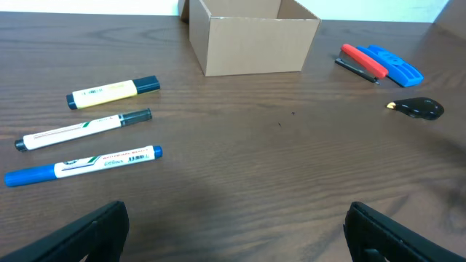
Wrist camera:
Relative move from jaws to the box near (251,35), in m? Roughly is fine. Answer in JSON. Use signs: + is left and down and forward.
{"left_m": -0.03, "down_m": -0.05, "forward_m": 0.32}
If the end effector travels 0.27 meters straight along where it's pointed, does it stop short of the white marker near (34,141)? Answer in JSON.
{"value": false}
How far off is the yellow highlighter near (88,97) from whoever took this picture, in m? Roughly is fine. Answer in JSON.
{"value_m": 0.30}
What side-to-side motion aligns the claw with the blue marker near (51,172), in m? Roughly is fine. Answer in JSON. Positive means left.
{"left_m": 0.17}
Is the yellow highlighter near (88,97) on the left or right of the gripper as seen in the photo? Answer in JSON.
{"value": "left"}
